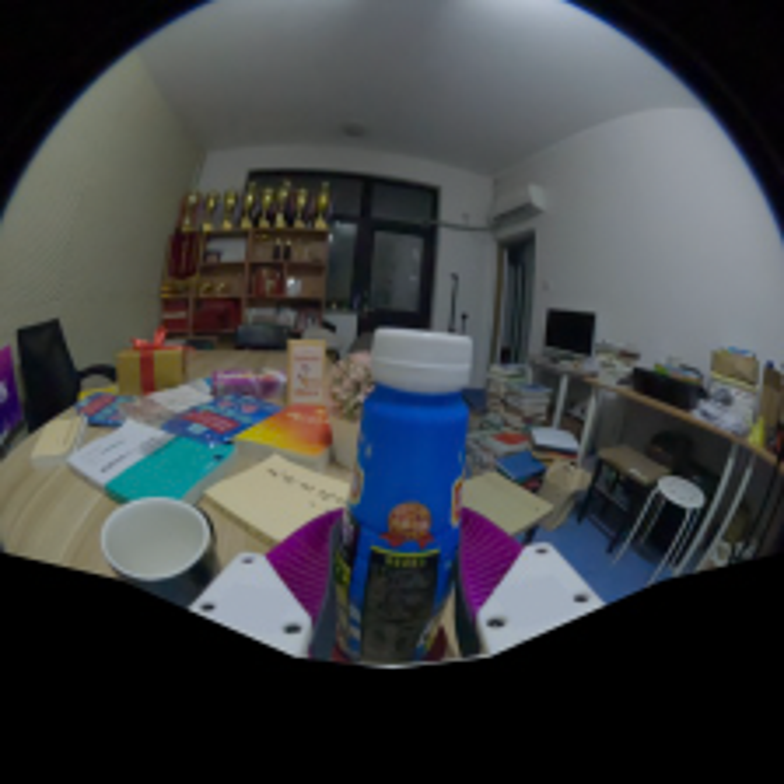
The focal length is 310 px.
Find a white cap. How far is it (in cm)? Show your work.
Pixel: (421, 358)
Edges: (372, 362), (470, 362)
Size in pixels = 470 − 372 = 98 px
Real size ≈ 3.2 cm
Distance from the camera = focal length × real size / size in pixels = 310 × 3.2 / 98 = 10.1 cm
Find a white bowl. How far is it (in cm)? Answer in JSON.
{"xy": [155, 540], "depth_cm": 12.9}
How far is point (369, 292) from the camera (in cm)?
343.4
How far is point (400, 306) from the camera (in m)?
3.580
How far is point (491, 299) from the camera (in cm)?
384.0
